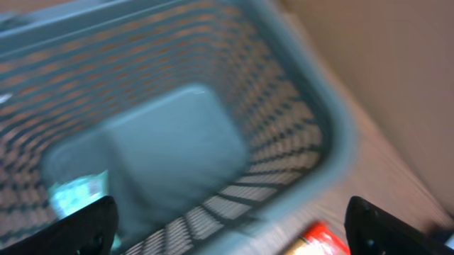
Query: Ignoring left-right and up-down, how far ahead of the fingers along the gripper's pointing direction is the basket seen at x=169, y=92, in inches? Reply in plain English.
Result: The basket seen at x=169, y=92 lies ahead of the gripper tips, along the gripper axis, by 15.9 in.
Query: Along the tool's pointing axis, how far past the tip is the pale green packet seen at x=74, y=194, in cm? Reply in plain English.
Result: The forward offset of the pale green packet seen at x=74, y=194 from the gripper's fingertips along the approach axis is 22.3 cm.
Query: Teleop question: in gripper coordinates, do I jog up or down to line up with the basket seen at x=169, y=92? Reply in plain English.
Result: In the end effector's frame, the vertical direction toward the basket seen at x=169, y=92 is down.
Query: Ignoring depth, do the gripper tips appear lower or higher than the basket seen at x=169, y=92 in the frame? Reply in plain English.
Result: The gripper tips are lower in the frame.
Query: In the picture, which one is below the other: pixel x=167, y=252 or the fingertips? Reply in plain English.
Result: Pixel x=167, y=252 appears below the fingertips in the picture.
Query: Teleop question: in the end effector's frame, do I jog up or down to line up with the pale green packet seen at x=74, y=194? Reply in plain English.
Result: To aim directly at the pale green packet seen at x=74, y=194, the end effector must shift, in its own frame, down.
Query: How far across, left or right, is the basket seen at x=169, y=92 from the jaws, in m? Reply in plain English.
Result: Centering the tool tip on the basket seen at x=169, y=92 calls for a sideways translation of 0.125 m left.
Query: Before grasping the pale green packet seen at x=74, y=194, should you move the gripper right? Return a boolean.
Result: False
